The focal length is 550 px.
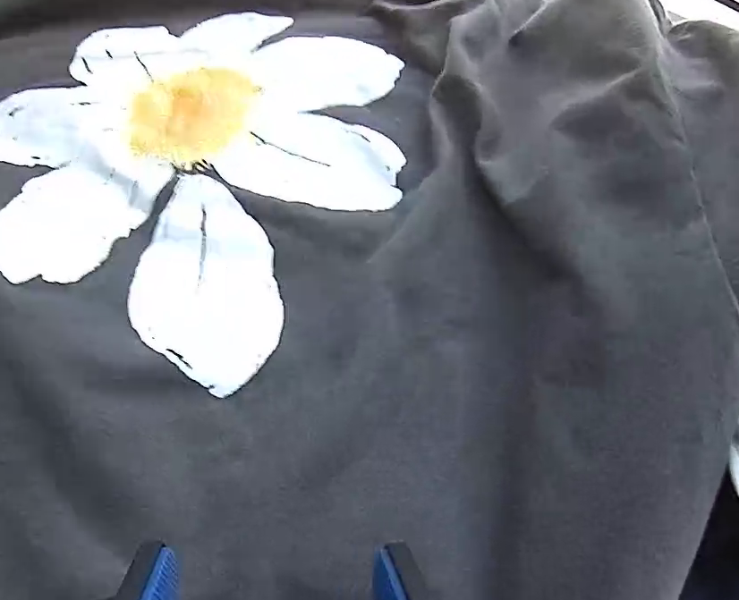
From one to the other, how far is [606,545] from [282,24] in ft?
0.919

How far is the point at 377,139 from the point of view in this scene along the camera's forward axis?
0.219 m

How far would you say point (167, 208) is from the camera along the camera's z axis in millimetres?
207

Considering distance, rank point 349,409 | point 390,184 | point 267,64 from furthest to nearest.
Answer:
point 267,64, point 390,184, point 349,409

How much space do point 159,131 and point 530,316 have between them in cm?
17.6

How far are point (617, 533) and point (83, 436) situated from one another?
0.546 feet

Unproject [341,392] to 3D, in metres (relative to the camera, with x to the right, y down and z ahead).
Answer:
(-0.008, 0.028, 0.164)

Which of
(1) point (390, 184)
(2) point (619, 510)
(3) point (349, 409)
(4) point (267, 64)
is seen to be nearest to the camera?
(2) point (619, 510)

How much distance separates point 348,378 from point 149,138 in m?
0.149

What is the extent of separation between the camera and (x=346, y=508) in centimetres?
14.5

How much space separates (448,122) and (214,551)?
0.185 m

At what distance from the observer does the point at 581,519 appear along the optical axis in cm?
13.3

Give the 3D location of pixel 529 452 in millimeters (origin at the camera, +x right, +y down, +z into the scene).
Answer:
(47, 41, 149)

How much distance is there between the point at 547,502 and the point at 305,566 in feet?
0.229

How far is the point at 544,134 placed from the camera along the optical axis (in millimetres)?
205

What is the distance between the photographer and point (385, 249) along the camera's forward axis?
0.624 feet

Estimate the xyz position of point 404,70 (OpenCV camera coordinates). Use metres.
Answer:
(0.020, -0.108, 0.243)

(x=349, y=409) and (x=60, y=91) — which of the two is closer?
(x=349, y=409)

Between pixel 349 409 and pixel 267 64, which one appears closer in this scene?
pixel 349 409

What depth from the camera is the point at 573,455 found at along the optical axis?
0.143 m

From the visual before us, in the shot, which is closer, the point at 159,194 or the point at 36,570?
the point at 36,570

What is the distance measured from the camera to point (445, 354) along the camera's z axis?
0.169 metres

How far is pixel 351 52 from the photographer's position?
9.97 inches
